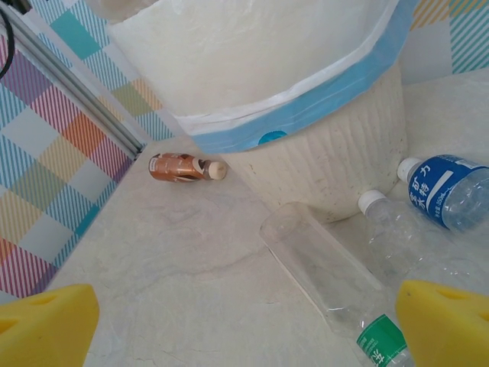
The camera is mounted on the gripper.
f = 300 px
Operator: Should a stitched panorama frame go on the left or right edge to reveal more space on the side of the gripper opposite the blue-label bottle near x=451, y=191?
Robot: Left
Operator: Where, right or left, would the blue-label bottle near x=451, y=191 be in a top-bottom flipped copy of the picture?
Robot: Right
